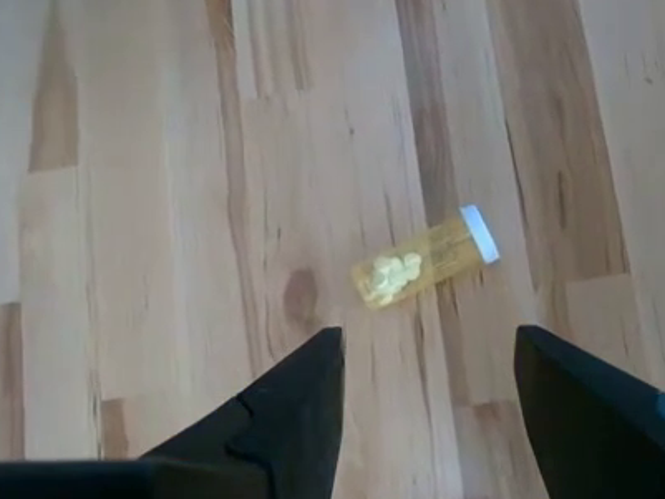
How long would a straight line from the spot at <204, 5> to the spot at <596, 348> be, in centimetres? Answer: 26.4 centimetres
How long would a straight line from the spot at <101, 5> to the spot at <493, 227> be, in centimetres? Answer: 24.8 centimetres
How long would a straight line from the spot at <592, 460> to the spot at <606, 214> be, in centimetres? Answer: 18.9 centimetres
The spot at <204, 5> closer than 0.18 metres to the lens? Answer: nope
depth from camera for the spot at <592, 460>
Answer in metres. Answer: 0.071 metres
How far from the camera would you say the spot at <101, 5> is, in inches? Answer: 12.3 inches
